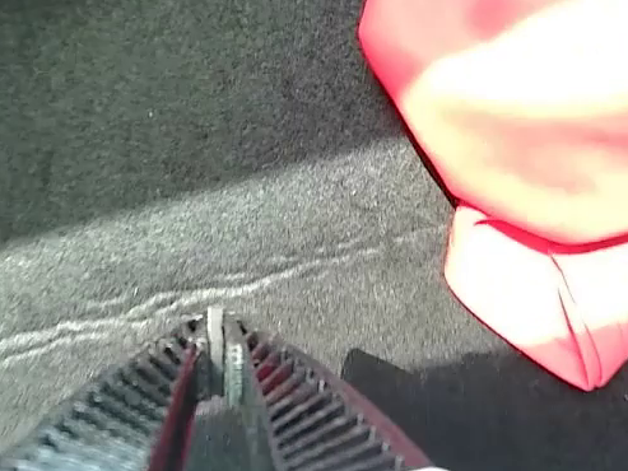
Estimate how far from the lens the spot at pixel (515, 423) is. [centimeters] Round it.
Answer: About 23 centimeters from the camera.
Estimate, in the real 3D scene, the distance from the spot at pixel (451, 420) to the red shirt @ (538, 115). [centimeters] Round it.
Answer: 12 centimeters or so.
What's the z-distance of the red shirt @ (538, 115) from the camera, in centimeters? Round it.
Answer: Maybe 17 centimeters.
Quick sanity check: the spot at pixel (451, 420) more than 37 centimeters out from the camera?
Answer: No.
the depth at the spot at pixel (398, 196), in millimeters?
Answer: I'd estimate 221 millimeters.
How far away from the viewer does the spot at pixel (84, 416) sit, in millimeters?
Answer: It's roughly 92 millimeters from the lens.
